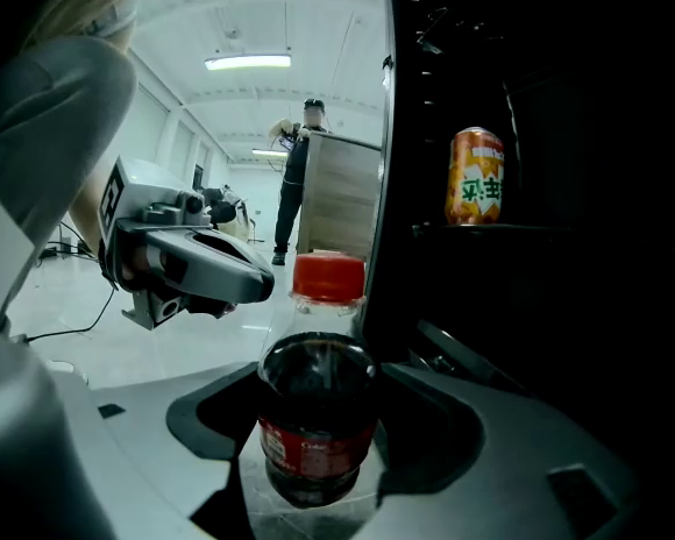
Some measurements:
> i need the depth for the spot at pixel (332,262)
8.1 centimeters, roughly.
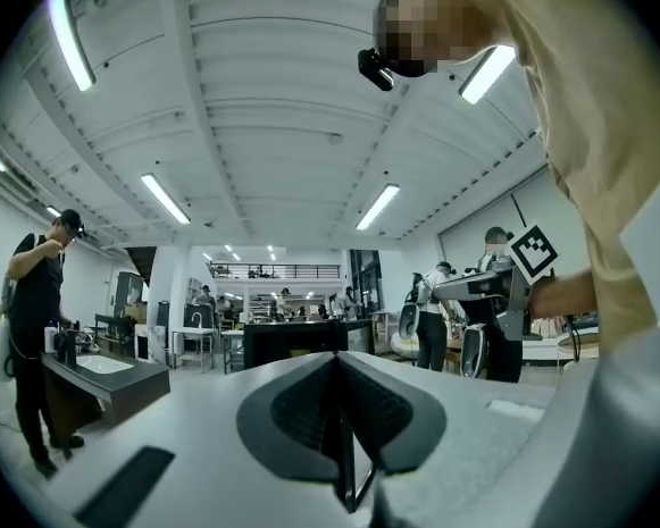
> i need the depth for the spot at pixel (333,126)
149.3 centimeters, roughly.
